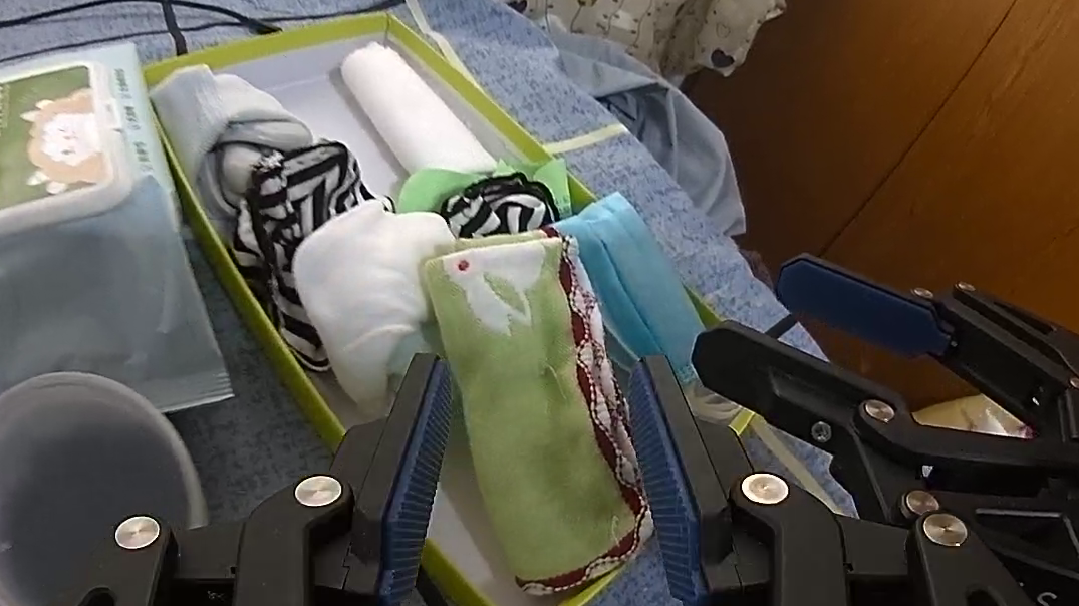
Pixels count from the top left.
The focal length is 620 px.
> In the robot's view, is the green cloth at 563,518 narrower than 100 millimeters?
Yes.
> If the blue face mask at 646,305 were slid to the green cloth at 563,518, which way would it move in the image, down or up?
Down.
